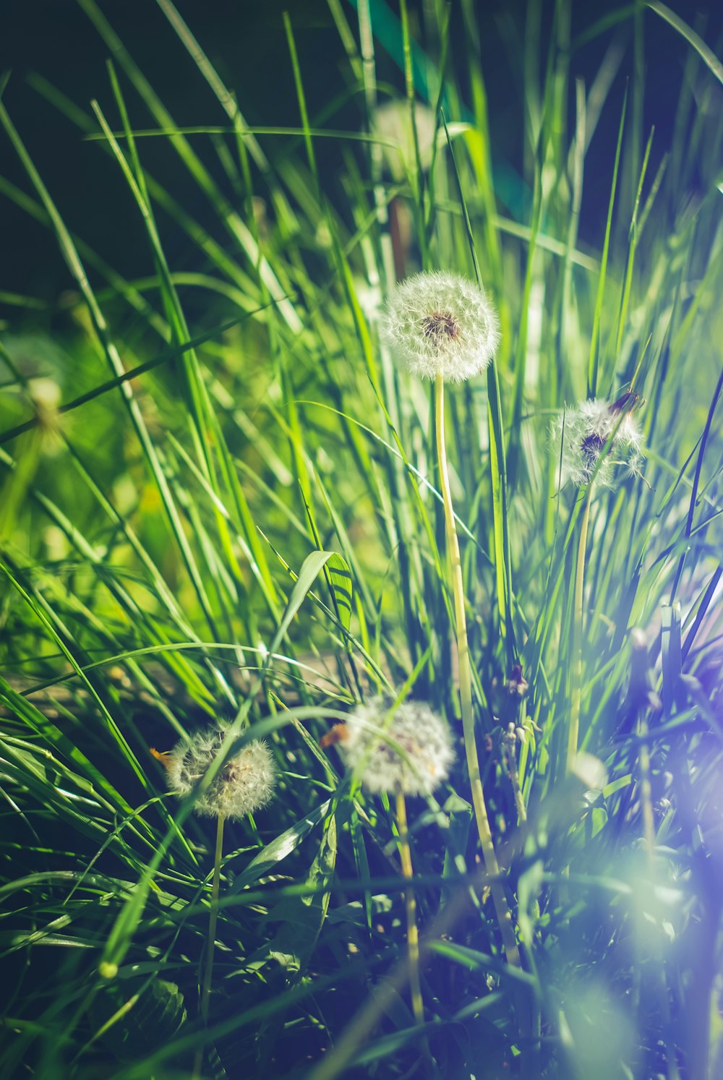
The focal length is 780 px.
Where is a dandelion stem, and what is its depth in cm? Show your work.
Location: (465, 690)
Opposite edges: (439, 375), (508, 962)
Apparent size = sqrt((508 - 439)^2 + (962 - 375)^2) = 591 px
Real size ≈ 19.7 cm
Distance from the camera = focal length * real size / apparent size = 780 * 19.7 / 591 = 26.0 cm
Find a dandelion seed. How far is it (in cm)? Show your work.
Location: (441, 326)
Opposite edges: (389, 297), (492, 354)
Apparent size = sqrt((492 - 389)^2 + (354 - 297)^2) = 118 px
Real size ≈ 4.3 cm
Distance from the camera = focal length * real size / apparent size = 780 * 4.3 / 118 = 28.4 cm
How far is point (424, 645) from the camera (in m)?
0.360
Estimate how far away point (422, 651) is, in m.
0.360
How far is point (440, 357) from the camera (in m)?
0.279
